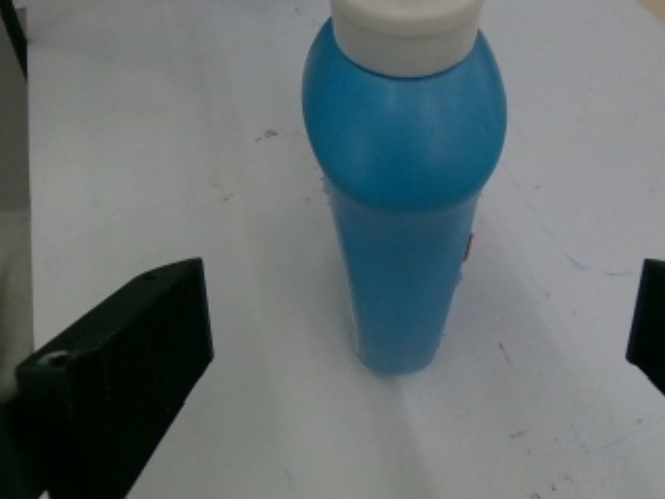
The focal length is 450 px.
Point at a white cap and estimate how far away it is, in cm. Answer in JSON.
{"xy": [403, 36], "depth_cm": 8.7}
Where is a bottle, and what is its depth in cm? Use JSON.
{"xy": [403, 86], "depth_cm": 9.7}
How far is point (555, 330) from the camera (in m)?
0.25
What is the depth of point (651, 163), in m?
0.30
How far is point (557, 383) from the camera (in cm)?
23.5
